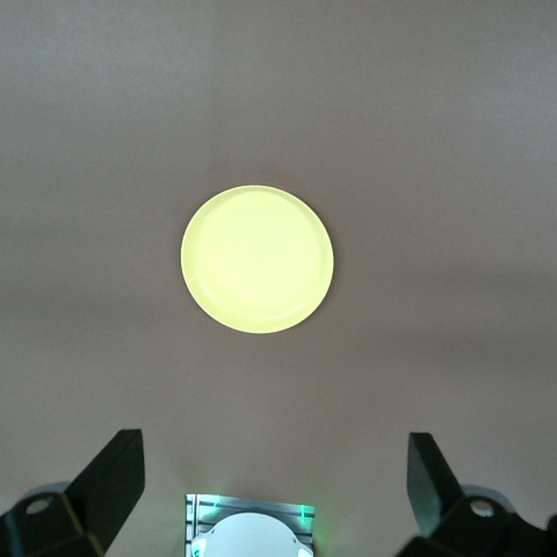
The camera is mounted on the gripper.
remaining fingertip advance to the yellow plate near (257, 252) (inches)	15.8
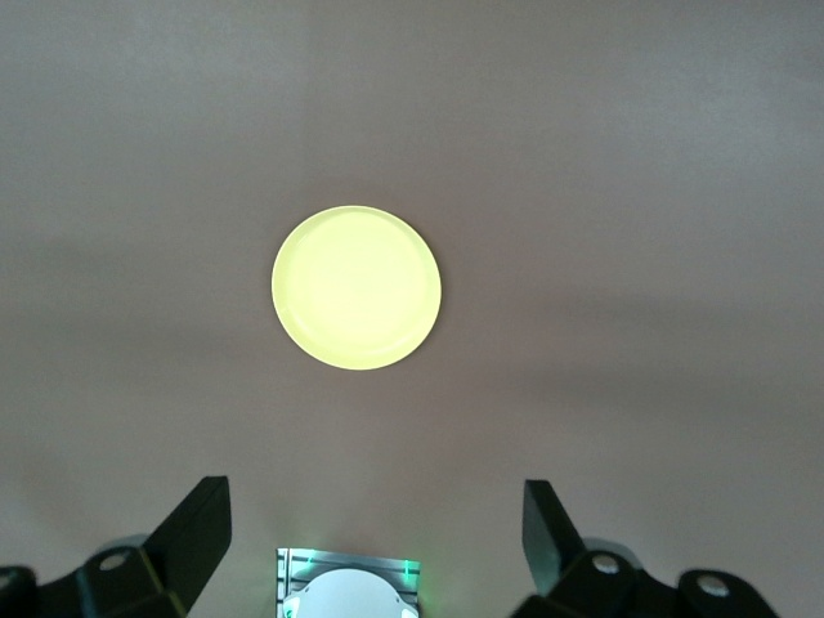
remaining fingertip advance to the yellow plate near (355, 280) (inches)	15.8
